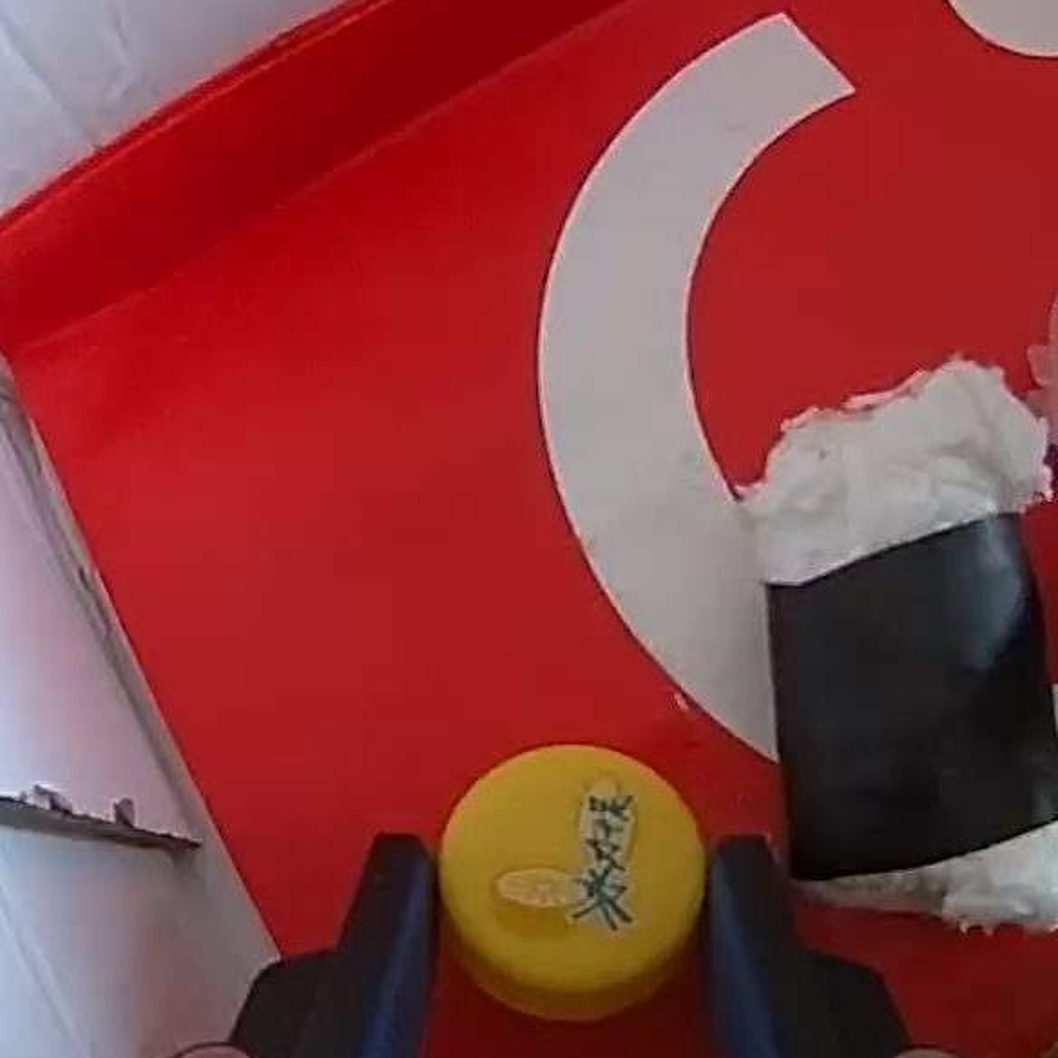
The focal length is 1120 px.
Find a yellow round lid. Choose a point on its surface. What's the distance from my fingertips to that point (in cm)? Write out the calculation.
Where the fingertips would meet: pixel (562, 869), depth ≈ 13.1 cm
Yellow round lid: pixel (569, 865), depth ≈ 11.6 cm
Forward = object depth - fingertip depth = 11.6 - 13.1 = -1.5 cm
Right of the fingertips ≈ 0.1 cm
Down from the fingertips ≈ -0.4 cm
Distance = √(forward² + right² + down²) = √((-1.5)² + 0.1² + (-0.4)²) = 1.6 cm
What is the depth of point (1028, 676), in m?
0.121
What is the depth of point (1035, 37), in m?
0.165
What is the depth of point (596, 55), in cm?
17.5
